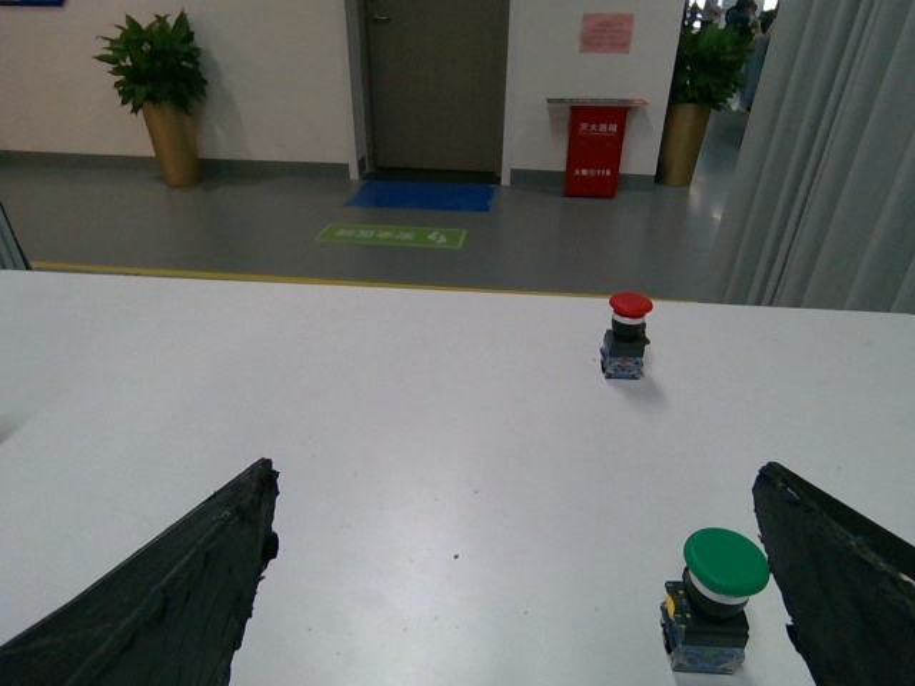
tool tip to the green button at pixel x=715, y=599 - 208 millimetres
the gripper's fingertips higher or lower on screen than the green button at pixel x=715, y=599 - higher
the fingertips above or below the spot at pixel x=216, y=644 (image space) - above
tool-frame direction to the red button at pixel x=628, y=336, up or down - down
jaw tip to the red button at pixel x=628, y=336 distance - 426 millimetres
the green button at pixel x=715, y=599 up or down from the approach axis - down
